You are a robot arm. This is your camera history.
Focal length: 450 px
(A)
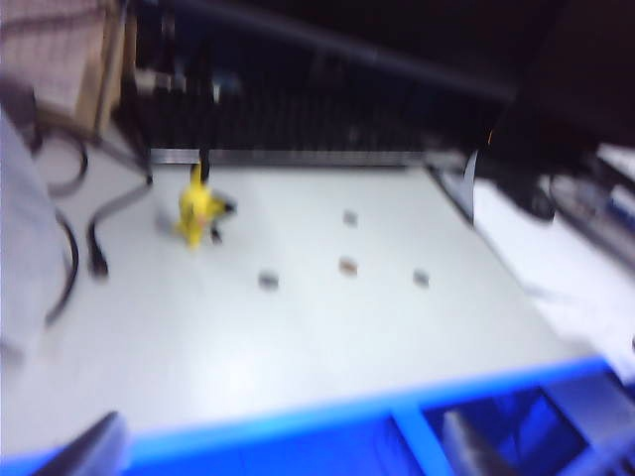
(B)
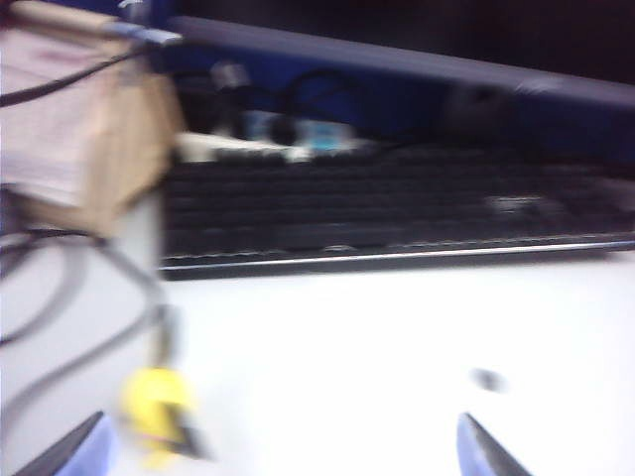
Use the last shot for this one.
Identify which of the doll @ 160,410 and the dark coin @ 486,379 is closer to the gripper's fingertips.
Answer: The doll
